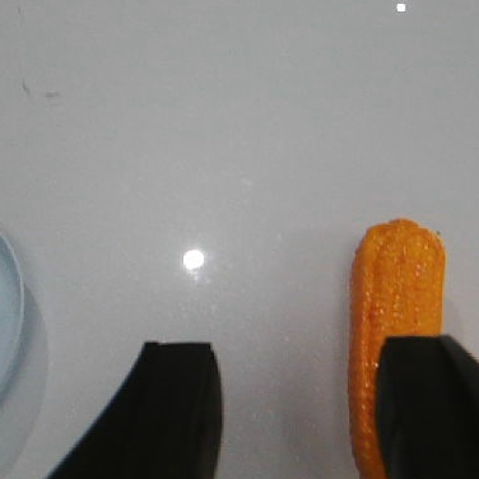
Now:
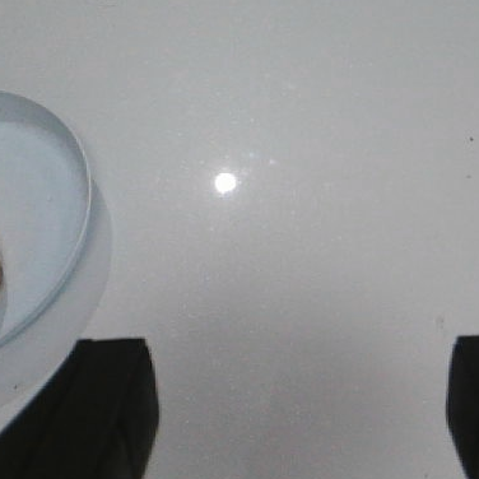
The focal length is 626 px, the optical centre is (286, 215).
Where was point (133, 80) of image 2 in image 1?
[76, 179]
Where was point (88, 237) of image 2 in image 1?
[22, 355]
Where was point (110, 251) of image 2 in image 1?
[45, 370]
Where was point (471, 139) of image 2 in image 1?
[433, 228]
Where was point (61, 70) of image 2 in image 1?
[0, 172]
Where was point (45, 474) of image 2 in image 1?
on the gripper
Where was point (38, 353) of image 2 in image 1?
out of view
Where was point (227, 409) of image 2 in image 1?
out of view
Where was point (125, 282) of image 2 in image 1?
[62, 405]
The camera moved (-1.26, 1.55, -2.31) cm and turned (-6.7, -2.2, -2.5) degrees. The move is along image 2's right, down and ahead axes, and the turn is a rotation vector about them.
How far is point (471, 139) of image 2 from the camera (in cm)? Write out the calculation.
In image 1: (433, 228)
Lens distortion: small
Corrected for the turn = (433, 228) rotated by (6.7, 2.2, 2.5) degrees = (460, 161)
Disparity in y = 161 - 139 = 22 px
Pixels from centre = 161 - 215 = -54 px
Depth = (focal length * move down - pixels from centre * move ahead) / disparity = (626 * 1.55 - (-54) * (-2.31)) / 22 = (970.3 - 124.74) / 22 = 845.56 / 22 = 38.4 cm
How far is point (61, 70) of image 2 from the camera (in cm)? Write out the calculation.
In image 1: (0, 172)
Lens distortion: small
Corrected for the turn = (0, 172) rotated by (6.7, 2.2, 2.5) degrees = (28, 87)
Disparity in x = 28 - 61 = -33 px
Pixels from centre = 28 - 286 = -258 px
Depth = (focal length * move right - pixels from centre * move ahead) / disparity = (626 * (-1.26) - (-258) * (-2.31)) / (-33) = (-788.76 - 595.98) / (-33) = -1384.74 / (-33) = 42.0 cm
